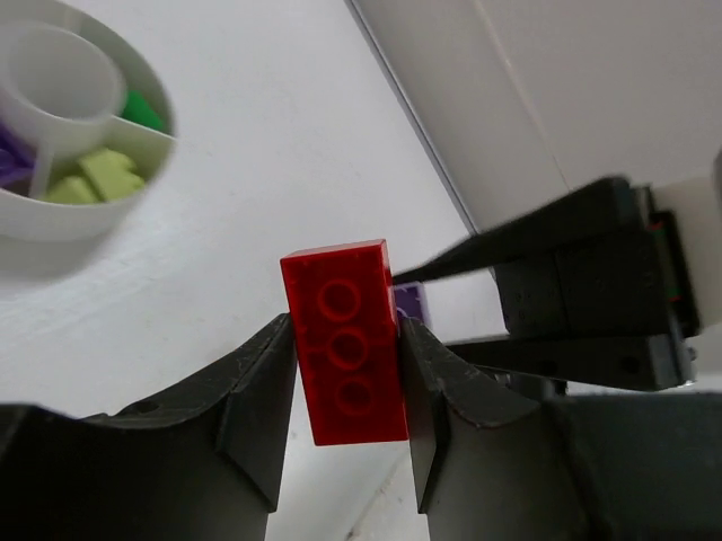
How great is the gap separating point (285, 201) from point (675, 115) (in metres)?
0.520

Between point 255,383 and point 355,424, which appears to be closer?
point 255,383

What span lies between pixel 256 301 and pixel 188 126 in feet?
0.614

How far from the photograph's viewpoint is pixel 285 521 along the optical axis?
395mm

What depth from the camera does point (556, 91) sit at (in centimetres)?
64.2

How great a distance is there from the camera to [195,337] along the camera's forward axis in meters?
0.386

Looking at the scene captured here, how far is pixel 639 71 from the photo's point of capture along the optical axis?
22.69 inches

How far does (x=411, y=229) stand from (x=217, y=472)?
584mm

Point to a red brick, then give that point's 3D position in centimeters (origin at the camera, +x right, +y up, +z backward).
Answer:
(344, 344), at (-0.6, -2.1, -14.0)

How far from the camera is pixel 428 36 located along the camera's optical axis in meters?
0.713

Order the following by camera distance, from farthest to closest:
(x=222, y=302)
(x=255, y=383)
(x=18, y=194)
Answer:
(x=222, y=302)
(x=18, y=194)
(x=255, y=383)

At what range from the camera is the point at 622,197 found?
0.163 meters

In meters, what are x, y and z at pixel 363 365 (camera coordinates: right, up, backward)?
(0.000, -0.028, -0.140)

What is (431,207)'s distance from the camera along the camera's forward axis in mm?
687

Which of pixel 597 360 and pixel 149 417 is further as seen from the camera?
pixel 597 360

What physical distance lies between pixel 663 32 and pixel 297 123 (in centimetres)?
47.1

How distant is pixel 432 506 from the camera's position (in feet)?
0.245

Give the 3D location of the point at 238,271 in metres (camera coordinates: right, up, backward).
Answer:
(-0.123, 0.006, -0.432)
